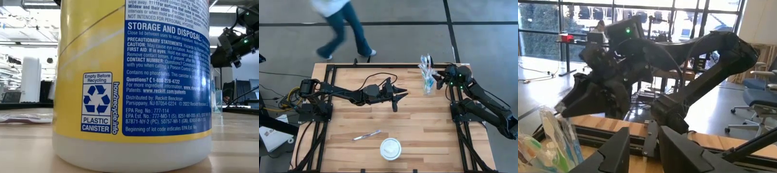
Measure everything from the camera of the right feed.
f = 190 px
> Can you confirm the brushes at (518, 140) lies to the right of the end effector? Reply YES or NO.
NO
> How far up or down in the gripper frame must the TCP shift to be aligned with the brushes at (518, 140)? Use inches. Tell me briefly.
Should be 4.7 inches down.
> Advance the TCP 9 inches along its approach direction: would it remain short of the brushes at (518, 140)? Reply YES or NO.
NO
